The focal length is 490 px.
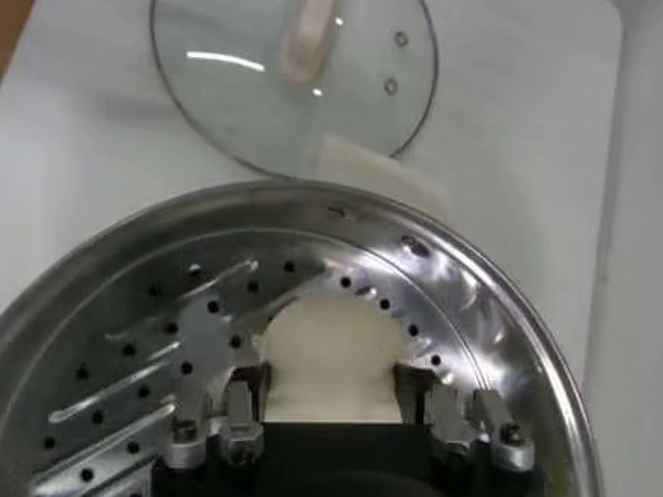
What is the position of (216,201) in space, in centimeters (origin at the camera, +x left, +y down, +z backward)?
(5.2, -2.1, -21.8)

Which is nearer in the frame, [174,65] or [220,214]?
[220,214]

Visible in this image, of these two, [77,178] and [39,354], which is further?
[77,178]

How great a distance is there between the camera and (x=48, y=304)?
0.219 meters

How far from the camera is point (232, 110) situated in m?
0.448

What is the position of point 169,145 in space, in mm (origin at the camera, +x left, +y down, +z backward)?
(143, -90, -428)

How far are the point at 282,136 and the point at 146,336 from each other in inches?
10.03

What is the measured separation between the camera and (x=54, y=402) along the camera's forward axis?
0.237 m

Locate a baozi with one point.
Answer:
(329, 357)

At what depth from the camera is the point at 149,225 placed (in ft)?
0.783

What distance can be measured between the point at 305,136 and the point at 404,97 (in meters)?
0.113

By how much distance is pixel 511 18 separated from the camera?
560 millimetres

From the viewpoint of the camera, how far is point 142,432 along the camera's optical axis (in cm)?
25.2

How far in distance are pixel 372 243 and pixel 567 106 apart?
0.410 meters

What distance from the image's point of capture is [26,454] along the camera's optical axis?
227 millimetres

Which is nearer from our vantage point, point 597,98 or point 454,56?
point 454,56

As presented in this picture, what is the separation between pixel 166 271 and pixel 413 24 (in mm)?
394

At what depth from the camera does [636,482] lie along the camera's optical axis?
0.435m
